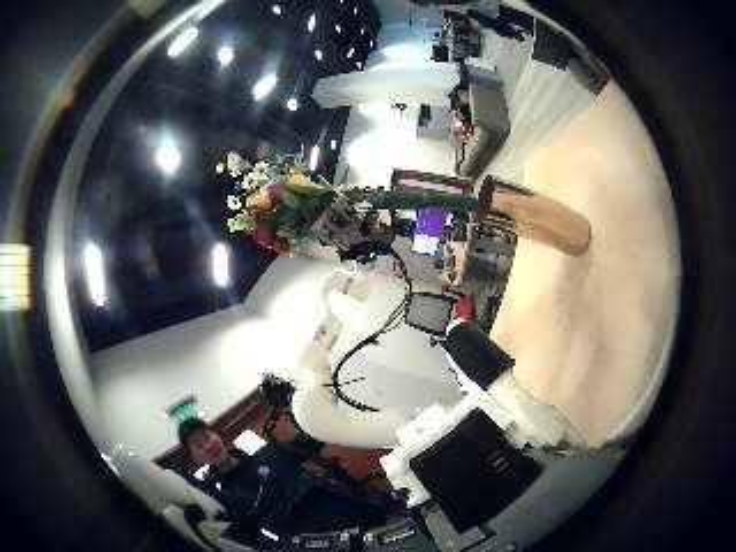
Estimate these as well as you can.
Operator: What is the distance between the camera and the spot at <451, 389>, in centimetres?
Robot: 156.9 centimetres
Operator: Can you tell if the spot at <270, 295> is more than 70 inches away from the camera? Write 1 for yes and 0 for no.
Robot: 1
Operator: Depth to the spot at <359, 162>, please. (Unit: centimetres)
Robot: 360.1 centimetres
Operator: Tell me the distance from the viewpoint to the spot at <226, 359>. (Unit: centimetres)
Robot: 148.6 centimetres
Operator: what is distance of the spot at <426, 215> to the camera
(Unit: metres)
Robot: 1.684 metres
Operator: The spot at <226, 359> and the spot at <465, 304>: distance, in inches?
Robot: 100.1 inches
